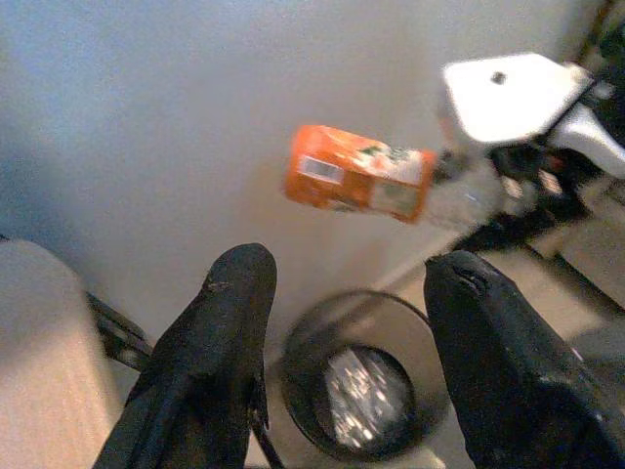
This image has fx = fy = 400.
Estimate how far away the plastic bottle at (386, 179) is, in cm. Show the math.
Physical size ≈ 12.9 cm
Endpoints: (290, 160), (501, 203)
Size in the image = sqrt((501 - 290)^2 + (203 - 160)^2) = 215 px
Distance from the camera = focal length * physical size / size in the image = 400 * 12.9 / 215 = 24.0 cm
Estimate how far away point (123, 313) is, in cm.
42.1
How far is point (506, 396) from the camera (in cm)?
6.5
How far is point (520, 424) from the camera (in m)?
0.063
